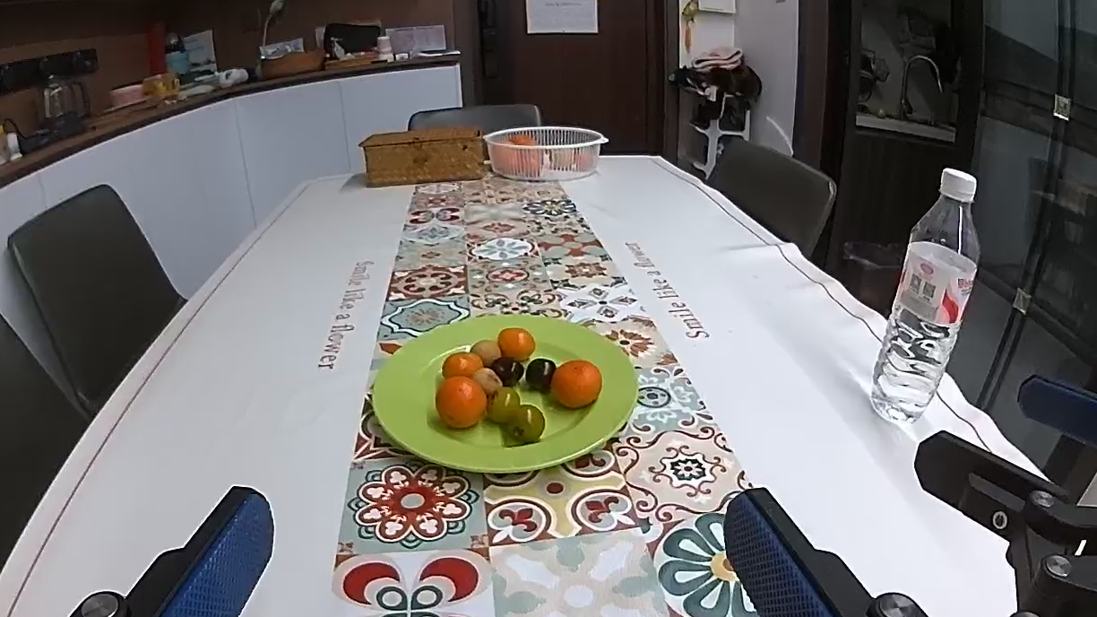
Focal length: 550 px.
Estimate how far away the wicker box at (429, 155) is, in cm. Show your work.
Physical size ≈ 25.0 cm
Opposite edges: (366, 160), (483, 151)
Size in pixels = √((483 - 366)² + (160 - 151)²) = 117 px
Distance = focal length × physical size / size in pixels = 550 × 25.0 / 117 = 117.5 cm
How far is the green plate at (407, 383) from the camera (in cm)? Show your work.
Physical size ≈ 21.5 cm
Opposite edges: (373, 398), (636, 389)
Size in pixels = √((636 - 373)² + (398 - 389)²) = 263 px
Distance = focal length × physical size / size in pixels = 550 × 21.5 / 263 = 45.0 cm
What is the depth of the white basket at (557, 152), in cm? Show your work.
Physical size ≈ 23.4 cm
Opposite edges: (488, 153), (599, 153)
Size in pixels = 599 - 488 = 111 px
Distance = focal length × physical size / size in pixels = 550 × 23.4 / 111 = 115.9 cm
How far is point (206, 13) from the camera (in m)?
1.855
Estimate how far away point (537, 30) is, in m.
2.235
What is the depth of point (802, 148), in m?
1.778
